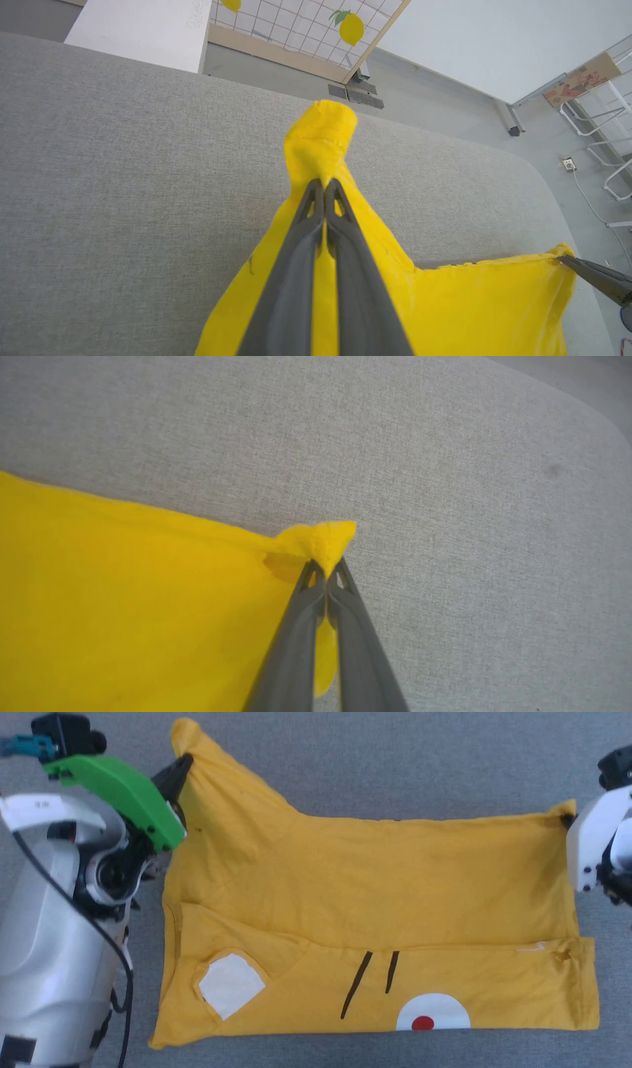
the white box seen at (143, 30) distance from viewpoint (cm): 48
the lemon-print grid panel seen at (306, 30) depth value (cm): 71
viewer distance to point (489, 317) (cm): 25
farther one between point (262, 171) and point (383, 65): point (383, 65)
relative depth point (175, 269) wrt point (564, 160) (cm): -148
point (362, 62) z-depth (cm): 84
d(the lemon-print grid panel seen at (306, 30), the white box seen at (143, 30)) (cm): 42
